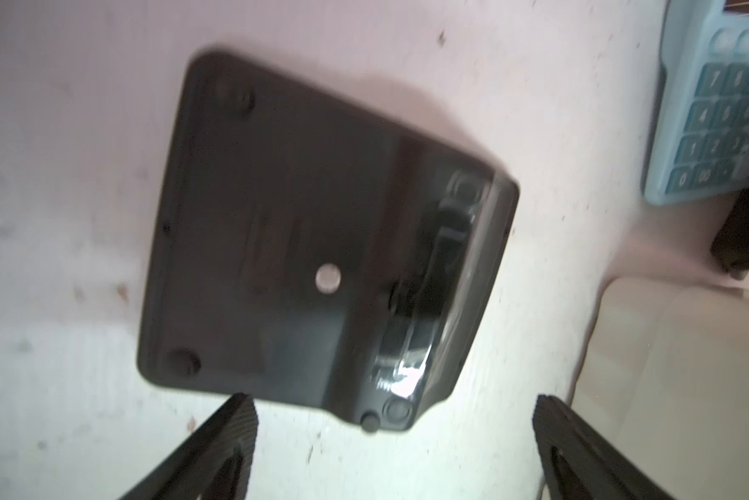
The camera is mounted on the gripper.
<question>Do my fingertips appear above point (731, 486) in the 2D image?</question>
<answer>yes</answer>
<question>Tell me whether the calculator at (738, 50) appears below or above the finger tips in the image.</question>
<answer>above</answer>
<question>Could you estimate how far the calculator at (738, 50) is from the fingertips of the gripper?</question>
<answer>9.5 in</answer>
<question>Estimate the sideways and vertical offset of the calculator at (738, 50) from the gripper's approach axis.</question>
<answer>7.0 in right, 4.3 in up</answer>
